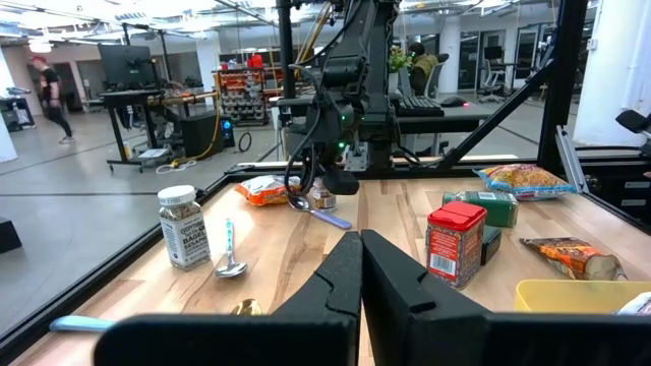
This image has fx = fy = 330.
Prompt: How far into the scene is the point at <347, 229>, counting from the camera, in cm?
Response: Roughly 53.2 centimetres from the viewpoint.

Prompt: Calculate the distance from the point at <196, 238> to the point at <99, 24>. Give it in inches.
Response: About 227.0 inches.

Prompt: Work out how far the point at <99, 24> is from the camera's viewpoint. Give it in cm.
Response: 467.4 centimetres from the camera.

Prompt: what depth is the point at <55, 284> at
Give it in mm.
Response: Approximately 1938 millimetres.

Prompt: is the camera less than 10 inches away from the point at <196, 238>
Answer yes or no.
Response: No

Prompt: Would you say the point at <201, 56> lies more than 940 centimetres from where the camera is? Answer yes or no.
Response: No

